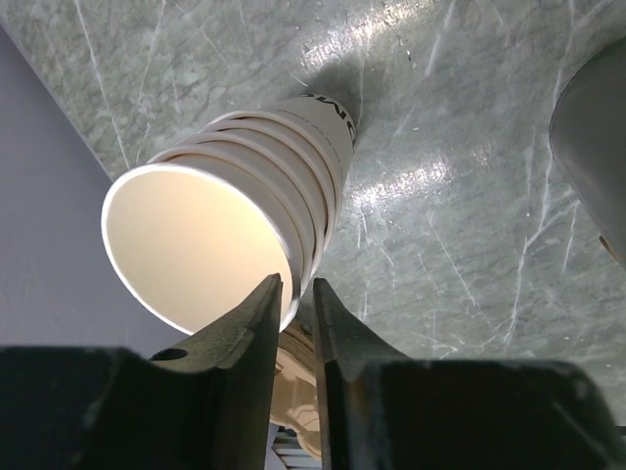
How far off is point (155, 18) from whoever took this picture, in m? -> 0.287 m
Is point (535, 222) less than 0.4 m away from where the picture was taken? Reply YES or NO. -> YES
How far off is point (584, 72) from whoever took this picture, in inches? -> 8.7 in
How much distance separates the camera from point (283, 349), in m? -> 0.339 m
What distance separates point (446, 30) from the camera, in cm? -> 23.7 cm
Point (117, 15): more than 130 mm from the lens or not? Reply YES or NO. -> YES
